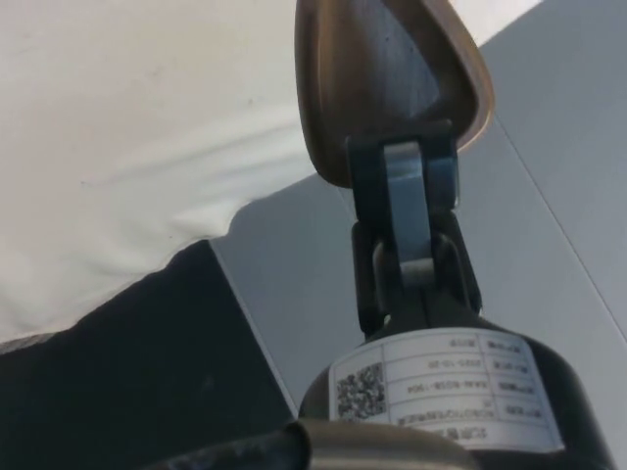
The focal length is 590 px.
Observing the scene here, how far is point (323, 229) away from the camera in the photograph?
151.7 centimetres

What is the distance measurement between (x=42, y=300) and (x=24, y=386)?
0.633 m

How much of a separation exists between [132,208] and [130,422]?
104.3 cm

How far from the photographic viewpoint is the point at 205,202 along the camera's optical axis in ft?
2.422

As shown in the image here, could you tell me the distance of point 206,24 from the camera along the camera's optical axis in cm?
39.2

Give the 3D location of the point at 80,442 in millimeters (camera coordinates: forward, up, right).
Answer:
(1439, -470, -562)

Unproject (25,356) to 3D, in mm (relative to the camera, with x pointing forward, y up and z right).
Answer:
(1227, -227, -591)

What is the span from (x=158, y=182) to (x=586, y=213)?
39.39 inches

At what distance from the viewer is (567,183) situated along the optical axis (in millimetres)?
1288

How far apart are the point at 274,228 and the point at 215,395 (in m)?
0.482

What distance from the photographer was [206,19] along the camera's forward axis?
0.385 metres

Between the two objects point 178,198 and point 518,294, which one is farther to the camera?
point 518,294

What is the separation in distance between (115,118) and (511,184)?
1.070 m

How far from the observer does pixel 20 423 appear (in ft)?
4.355

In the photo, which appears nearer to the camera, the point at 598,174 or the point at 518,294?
the point at 598,174

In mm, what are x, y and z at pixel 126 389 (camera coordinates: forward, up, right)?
(1520, -364, -478)

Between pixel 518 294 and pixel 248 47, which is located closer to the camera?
pixel 248 47

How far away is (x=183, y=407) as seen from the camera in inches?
62.74

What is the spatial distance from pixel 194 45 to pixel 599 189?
1093 mm

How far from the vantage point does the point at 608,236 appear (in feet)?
4.174

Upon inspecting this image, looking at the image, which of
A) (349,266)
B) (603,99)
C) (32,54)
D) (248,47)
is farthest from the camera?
(349,266)

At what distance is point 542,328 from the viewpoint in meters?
1.359

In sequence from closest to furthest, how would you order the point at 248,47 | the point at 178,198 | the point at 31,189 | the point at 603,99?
the point at 248,47 → the point at 31,189 → the point at 178,198 → the point at 603,99
